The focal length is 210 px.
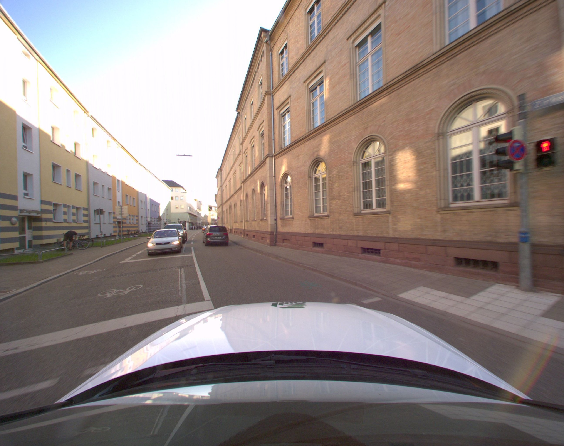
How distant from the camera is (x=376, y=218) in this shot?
7.64 m

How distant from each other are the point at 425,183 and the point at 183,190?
85.6 meters

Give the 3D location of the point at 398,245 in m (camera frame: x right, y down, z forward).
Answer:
(3.66, 0.76, 6.84)

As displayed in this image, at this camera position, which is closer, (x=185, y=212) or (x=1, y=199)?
(x=1, y=199)

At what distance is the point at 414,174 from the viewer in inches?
254

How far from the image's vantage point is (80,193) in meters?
18.3

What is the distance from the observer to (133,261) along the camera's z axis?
9970 mm

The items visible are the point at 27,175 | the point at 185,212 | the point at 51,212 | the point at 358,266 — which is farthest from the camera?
the point at 185,212

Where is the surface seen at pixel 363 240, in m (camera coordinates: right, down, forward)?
(2.95, 0.69, 8.05)

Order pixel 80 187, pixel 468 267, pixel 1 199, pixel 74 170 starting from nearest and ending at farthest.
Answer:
pixel 468 267 → pixel 1 199 → pixel 74 170 → pixel 80 187

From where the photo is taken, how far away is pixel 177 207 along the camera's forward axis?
77.5 metres

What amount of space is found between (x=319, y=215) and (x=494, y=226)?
20.6ft

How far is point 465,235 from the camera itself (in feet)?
17.9

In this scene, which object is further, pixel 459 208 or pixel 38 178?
pixel 38 178

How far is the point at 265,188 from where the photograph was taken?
15164 millimetres

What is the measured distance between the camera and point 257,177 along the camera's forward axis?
17277mm

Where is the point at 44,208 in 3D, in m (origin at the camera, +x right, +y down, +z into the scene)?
(-15.53, -0.86, 13.55)

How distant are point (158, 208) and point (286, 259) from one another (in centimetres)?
4946

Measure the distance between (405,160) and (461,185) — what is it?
5.47ft

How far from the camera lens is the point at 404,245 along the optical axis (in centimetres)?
668

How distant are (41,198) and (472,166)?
71.7ft

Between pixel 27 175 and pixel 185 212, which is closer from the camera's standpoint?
pixel 27 175

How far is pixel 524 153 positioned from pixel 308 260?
20.9 feet
